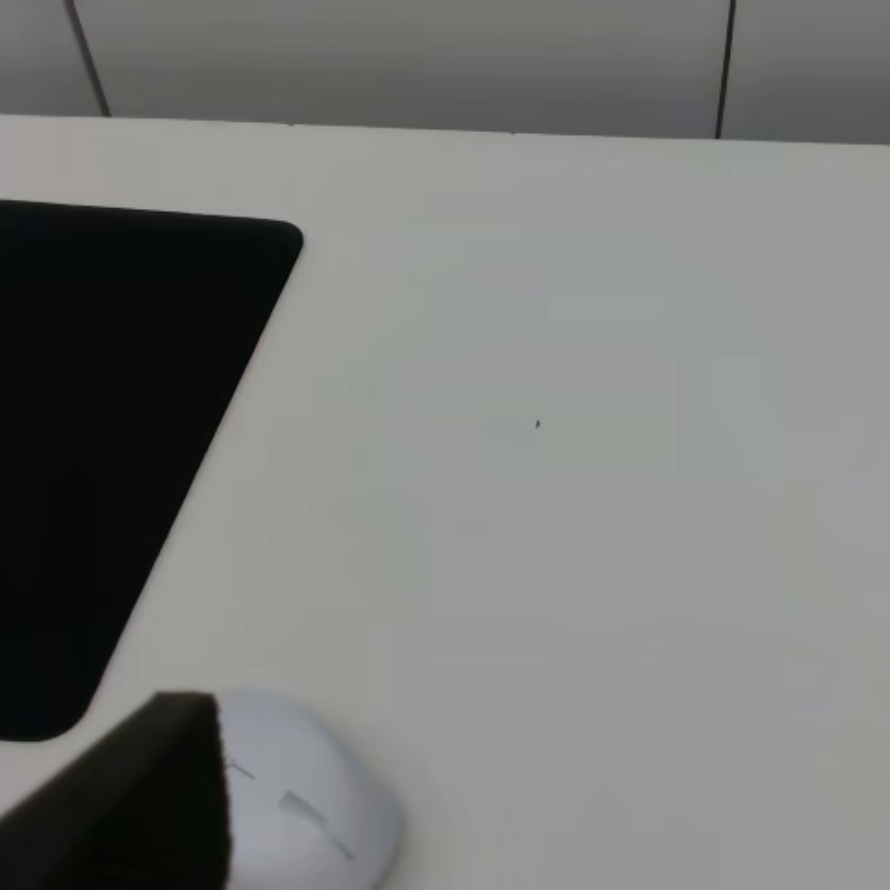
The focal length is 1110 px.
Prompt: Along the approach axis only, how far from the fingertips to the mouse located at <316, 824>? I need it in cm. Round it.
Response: Around 19 cm

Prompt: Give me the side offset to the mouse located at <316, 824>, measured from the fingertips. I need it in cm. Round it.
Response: Left: 8 cm

